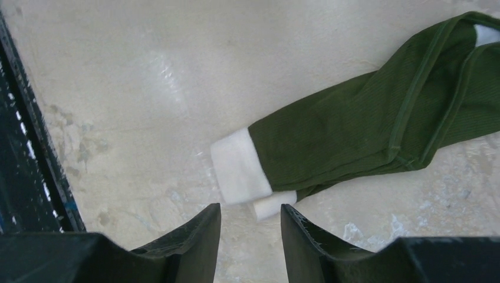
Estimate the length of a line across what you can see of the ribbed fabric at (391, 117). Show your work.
True size ≈ 8.3 cm
Opposite edges: (370, 73), (417, 169)
Apparent size = √((417 - 370)² + (169 - 73)²) = 107 px
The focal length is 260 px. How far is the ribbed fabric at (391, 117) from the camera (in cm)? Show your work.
Depth = focal length · true size / apparent size = 260 · 8.3 / 107 = 20.2 cm
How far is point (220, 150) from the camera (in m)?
0.21
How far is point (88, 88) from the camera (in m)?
0.25
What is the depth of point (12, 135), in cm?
25.8
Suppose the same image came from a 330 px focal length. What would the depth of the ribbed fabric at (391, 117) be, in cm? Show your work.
Depth = focal length · true size / apparent size = 330 · 8.3 / 107 = 25.6 cm
